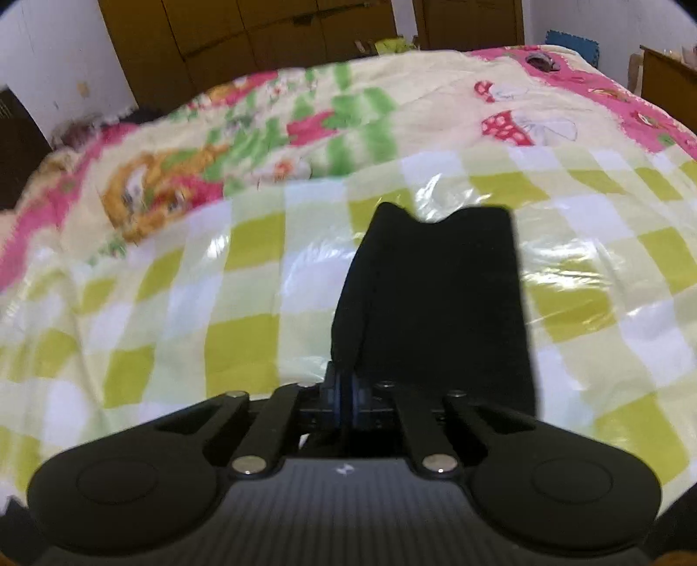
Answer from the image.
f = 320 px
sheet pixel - (196, 304)
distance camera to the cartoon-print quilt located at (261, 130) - 488 millimetres.
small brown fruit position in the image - Not in frame.
